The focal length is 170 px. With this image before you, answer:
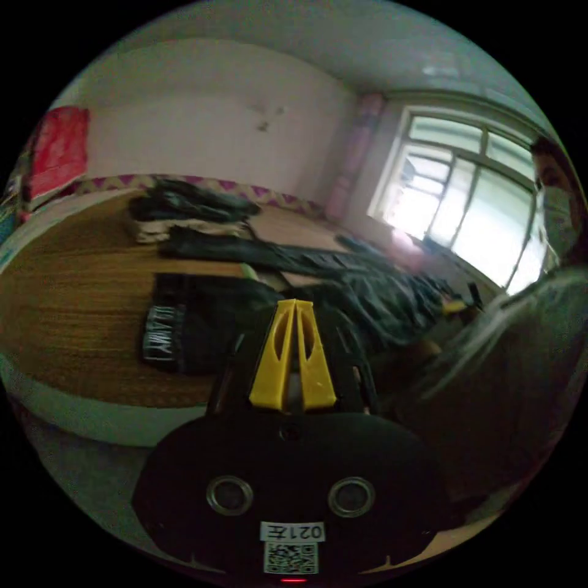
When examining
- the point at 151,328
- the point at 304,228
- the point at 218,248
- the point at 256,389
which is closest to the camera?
the point at 256,389

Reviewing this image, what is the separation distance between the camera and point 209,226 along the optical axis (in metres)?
0.53

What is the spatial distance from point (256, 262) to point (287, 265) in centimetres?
10.0

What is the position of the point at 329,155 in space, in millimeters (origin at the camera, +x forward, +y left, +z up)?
(2046, -483, 2162)

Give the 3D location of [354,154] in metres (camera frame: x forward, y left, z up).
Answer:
(1.919, -0.834, 2.106)

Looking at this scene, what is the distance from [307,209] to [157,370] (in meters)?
2.77

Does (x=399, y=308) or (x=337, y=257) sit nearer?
(x=399, y=308)

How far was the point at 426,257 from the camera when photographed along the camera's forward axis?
1362 millimetres

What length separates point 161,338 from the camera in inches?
6.80

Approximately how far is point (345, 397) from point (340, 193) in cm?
268.4

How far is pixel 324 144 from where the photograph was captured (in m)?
1.91

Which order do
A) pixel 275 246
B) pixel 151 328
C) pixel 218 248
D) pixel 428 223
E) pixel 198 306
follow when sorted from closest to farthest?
pixel 151 328 → pixel 198 306 → pixel 218 248 → pixel 275 246 → pixel 428 223

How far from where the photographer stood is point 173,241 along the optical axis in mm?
357

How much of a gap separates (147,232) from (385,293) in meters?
0.76

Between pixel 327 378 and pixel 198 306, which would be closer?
pixel 327 378

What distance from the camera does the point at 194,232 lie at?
17.40 inches

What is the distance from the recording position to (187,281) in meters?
0.26

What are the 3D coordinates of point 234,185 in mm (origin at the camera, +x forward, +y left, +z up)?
(1826, 789, 1427)

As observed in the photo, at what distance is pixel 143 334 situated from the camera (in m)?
0.17

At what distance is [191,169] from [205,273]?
83.72 inches

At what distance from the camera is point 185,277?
26.6 centimetres

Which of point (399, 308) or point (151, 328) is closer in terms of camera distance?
point (151, 328)

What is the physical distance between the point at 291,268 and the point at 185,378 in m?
0.40
